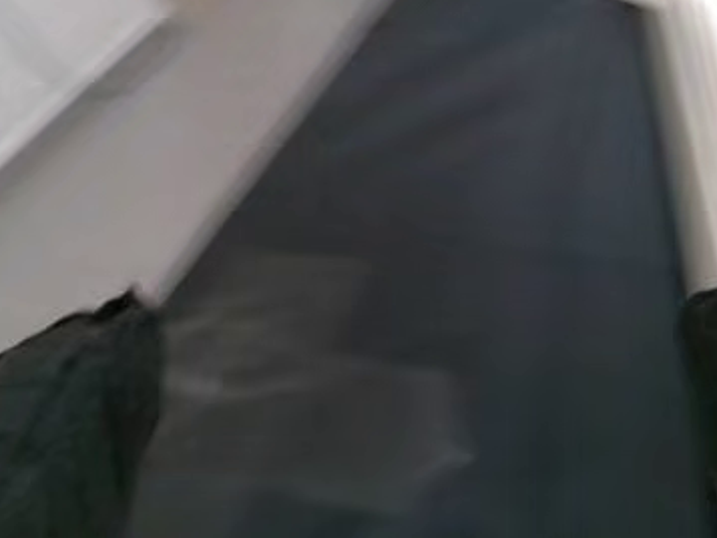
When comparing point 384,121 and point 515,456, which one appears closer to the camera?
point 515,456

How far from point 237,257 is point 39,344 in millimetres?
223

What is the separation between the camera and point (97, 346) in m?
0.087

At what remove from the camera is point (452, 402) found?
247 millimetres

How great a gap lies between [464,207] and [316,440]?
0.408ft

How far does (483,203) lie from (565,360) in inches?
3.48

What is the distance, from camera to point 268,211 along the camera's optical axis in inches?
13.05

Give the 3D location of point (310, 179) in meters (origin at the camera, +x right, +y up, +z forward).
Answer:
(-0.021, 0.038, 0.347)

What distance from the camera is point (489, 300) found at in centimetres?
28.1

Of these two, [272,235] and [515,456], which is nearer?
[515,456]

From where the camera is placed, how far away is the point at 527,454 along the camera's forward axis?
0.231 m

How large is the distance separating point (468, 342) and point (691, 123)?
15.4cm

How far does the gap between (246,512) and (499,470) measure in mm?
70

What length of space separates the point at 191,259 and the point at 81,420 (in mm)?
238

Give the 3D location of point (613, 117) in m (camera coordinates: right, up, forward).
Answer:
(0.116, 0.069, 0.367)

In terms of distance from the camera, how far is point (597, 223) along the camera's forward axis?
12.11 inches

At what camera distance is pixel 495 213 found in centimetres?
31.8

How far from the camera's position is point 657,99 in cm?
37.3

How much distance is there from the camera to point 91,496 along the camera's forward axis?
0.079 meters

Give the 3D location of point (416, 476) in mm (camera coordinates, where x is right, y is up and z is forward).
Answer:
(16, -57, 227)

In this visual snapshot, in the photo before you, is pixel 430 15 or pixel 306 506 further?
pixel 430 15

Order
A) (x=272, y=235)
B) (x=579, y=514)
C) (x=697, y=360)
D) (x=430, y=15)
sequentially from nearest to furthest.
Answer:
(x=697, y=360), (x=579, y=514), (x=272, y=235), (x=430, y=15)

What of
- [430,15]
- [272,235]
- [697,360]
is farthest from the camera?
[430,15]
